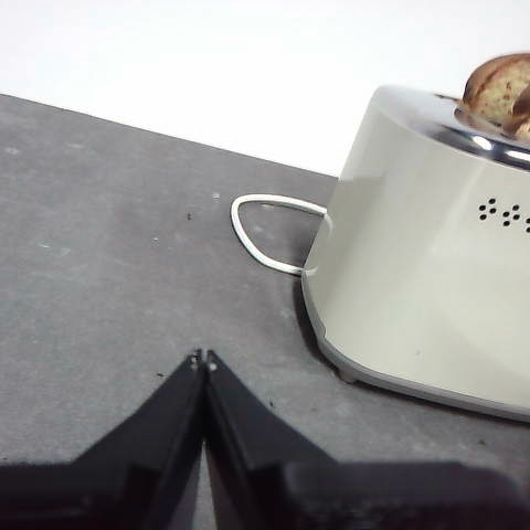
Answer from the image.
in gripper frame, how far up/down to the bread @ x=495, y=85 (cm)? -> Move the gripper 6.7 cm up.
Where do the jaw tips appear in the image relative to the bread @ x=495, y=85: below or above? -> In the image, the jaw tips are below the bread @ x=495, y=85.
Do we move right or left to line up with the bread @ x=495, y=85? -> Right, that's it.
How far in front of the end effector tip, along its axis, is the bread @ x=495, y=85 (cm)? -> Something like 24.0 cm.
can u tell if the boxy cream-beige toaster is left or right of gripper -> Right!
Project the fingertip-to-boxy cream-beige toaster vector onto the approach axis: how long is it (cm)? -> About 15.9 cm, forward only.
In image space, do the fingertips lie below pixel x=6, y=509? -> No.
